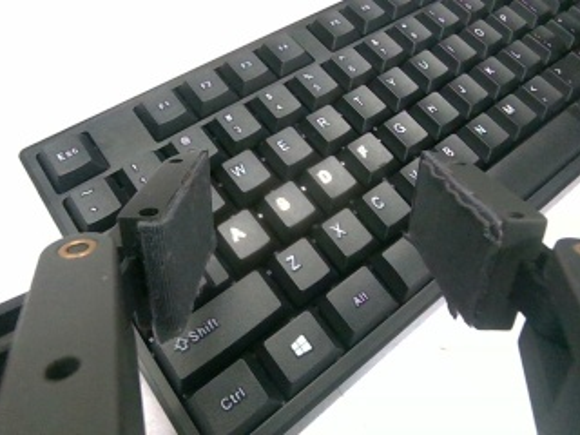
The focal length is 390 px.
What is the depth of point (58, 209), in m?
0.130
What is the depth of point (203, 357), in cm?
11.1
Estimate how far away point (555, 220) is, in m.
0.163
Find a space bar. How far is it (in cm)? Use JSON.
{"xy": [553, 145], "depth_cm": 15.7}
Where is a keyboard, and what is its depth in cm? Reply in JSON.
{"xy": [512, 86], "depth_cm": 17.0}
